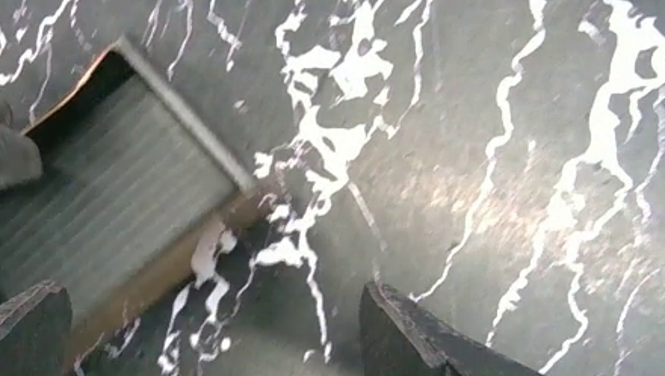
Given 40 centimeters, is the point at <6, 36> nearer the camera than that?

Yes.

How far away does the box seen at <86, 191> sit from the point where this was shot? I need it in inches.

About 11.1 inches.

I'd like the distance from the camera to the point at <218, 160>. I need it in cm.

About 28.0 centimeters.

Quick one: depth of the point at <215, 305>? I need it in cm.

About 27.4 centimeters.

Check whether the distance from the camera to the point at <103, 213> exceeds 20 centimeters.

Yes.

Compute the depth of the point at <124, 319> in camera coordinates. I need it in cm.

About 27.7 centimeters.

